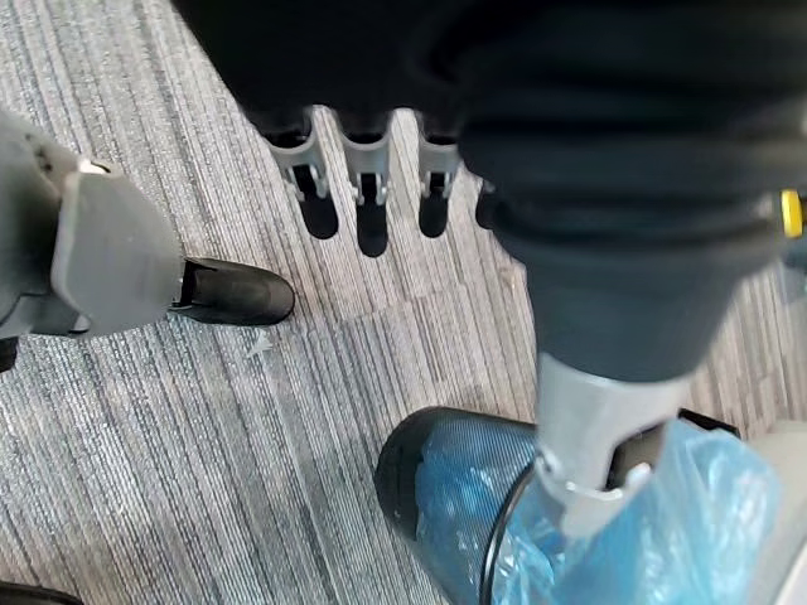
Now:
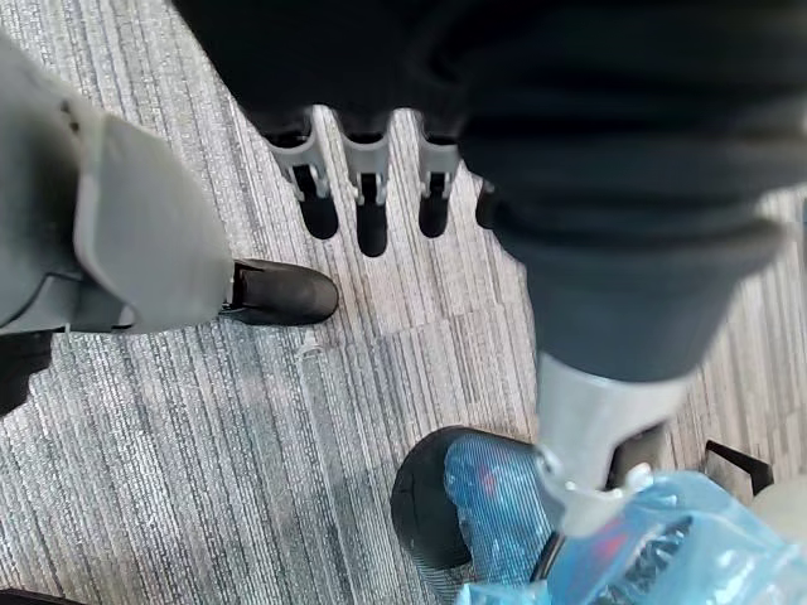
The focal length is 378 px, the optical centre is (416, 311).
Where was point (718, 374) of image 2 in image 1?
hidden
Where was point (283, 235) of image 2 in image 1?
[236, 225]
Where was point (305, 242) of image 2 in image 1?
[259, 232]
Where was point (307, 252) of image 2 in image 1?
[261, 242]
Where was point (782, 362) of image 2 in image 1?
[754, 329]
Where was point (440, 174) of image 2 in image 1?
on the gripper
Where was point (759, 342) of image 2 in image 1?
hidden
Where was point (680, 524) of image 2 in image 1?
hidden
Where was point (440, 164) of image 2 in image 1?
on the gripper
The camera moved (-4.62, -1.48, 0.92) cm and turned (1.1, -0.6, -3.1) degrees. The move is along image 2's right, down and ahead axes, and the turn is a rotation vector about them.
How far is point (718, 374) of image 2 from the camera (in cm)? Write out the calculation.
Match in image 1: hidden, so can't triangulate
Depth ≈ 72.8 cm
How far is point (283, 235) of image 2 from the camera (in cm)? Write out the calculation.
Match in image 1: (236, 225)
Lens distortion: small
With the camera's turn undone = (236, 225) rotated by (-1.1, 0.6, 3.1) degrees = (246, 224)
Shift in x = 246 − 283 = -37 px
Pixels from centre = 246 − 416 = -170 px
Depth = (focal length × move right − pixels from centre × move ahead) / shift = (378 × (-4.62) − (-170) × 0.92) / (-37) = (-1746.36 − (-156.4)) / (-37) = -1589.96 / (-37) = 43.0 cm
